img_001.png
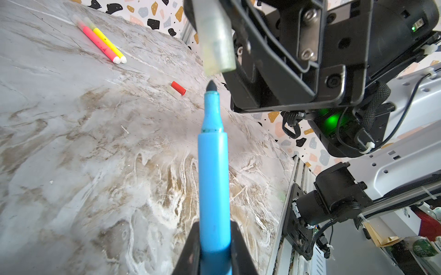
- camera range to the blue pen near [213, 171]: 67 mm
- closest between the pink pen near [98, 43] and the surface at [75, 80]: the surface at [75, 80]
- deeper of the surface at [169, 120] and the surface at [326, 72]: the surface at [169, 120]
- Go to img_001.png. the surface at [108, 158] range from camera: 211 mm
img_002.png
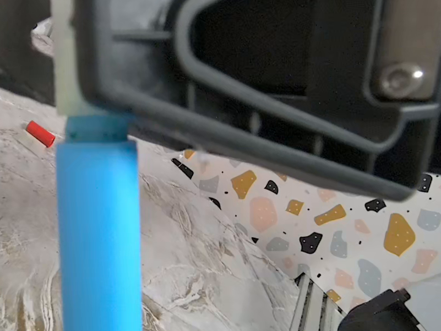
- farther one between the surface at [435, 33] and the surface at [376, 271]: the surface at [376, 271]
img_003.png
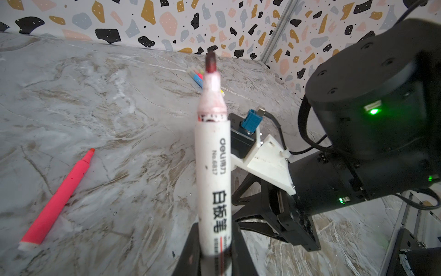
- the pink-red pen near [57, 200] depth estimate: 181 mm
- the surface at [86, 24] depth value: 398 mm
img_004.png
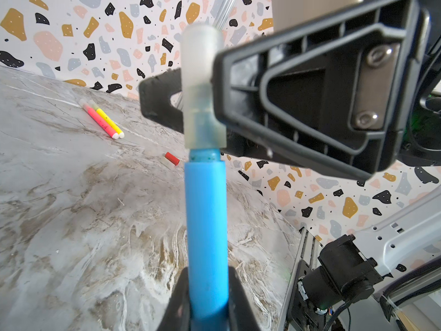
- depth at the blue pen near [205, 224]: 65 mm
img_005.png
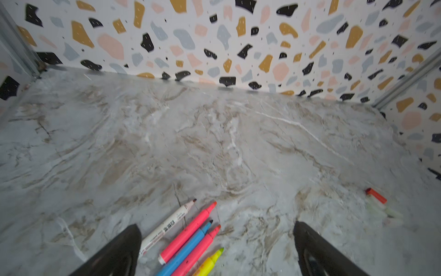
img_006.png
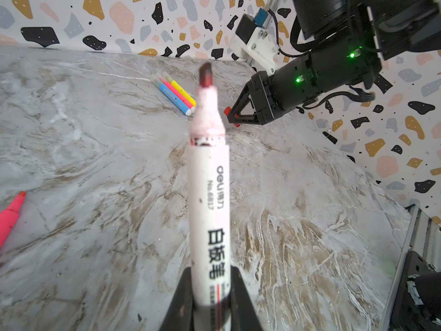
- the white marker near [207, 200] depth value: 61 mm
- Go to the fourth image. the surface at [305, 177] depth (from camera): 691 mm
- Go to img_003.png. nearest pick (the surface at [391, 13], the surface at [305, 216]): the surface at [305, 216]
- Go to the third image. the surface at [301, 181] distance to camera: 163 mm
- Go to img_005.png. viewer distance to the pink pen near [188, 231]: 257 mm
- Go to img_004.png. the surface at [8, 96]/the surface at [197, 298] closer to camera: the surface at [197, 298]
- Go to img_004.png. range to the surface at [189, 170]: 65 mm
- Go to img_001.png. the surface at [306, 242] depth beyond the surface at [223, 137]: 259 mm
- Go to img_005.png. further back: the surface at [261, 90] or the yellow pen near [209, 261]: the surface at [261, 90]
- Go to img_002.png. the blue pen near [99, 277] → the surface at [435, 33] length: 78 mm
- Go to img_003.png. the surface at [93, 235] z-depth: 185 mm
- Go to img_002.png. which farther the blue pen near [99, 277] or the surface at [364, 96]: the surface at [364, 96]
